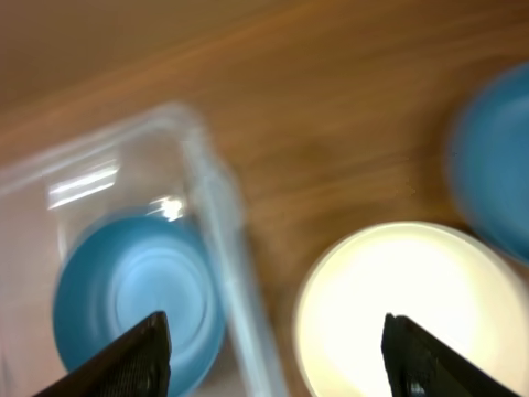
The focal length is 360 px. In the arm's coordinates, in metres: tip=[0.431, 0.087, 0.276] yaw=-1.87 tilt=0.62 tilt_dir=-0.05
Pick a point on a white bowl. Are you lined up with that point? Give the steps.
White bowl: at (410, 269)
Going straight down, the gripper lands at: (332, 277)
Gap right in the picture ≈ 0.077 m
Gap up in the picture ≈ 0.008 m
Picture right, in the arm's axes = (cos(yaw), sin(yaw)) = (cos(-1.87), sin(-1.87)) = (-0.295, -0.956)
Picture up, in the arm's axes = (-sin(yaw), cos(yaw)) = (0.956, -0.295)
Move = gap right × picture right + gap up × picture up = 0.077 × (-0.295, -0.956) + 0.008 × (0.956, -0.295) = (-0.015, -0.076) m
Goal = tip + move = (0.431, 0.087) + (-0.015, -0.076) = (0.416, 0.011) m
Distance to move = √((-0.015)² + (-0.076)²) = 0.077 m
Lined up (within 0.02 m)? 0.077 ≥ 0.02, so no
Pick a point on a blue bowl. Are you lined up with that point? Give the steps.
Blue bowl: at (138, 271)
Going straight down, the gripper lands at: (332, 277)
Gap right in the picture ≈ -0.215 m
Gap up in the picture ≈ 0.003 m
Picture right, in the arm's axes = (cos(yaw), sin(yaw)) = (cos(-1.87), sin(-1.87)) = (-0.295, -0.956)
Picture up, in the arm's axes = (-sin(yaw), cos(yaw)) = (0.956, -0.295)
Move = gap right × picture right + gap up × picture up = -0.215 × (-0.295, -0.956) + 0.003 × (0.956, -0.295) = (0.066, 0.205) m
Goal = tip + move = (0.431, 0.087) + (0.066, 0.205) = (0.497, 0.292) m
Distance to move = √(0.066² + 0.205²) = 0.215 m
Lined up (within 0.02 m)? 0.215 ≥ 0.02, so no
